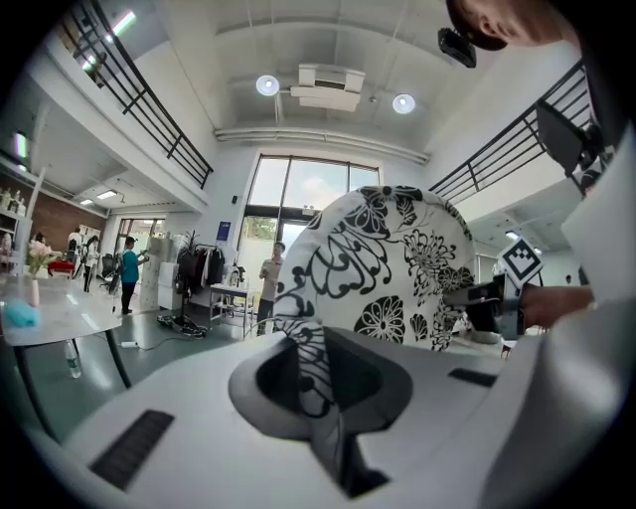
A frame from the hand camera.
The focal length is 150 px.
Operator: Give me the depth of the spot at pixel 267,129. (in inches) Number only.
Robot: 119.1
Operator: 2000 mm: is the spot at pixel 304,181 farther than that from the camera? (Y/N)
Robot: Y
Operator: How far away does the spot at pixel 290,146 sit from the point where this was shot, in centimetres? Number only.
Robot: 350.2
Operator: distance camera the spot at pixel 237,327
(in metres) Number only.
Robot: 2.381
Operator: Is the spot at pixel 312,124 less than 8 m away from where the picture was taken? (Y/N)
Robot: Y
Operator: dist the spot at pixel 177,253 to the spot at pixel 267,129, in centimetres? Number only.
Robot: 358.7
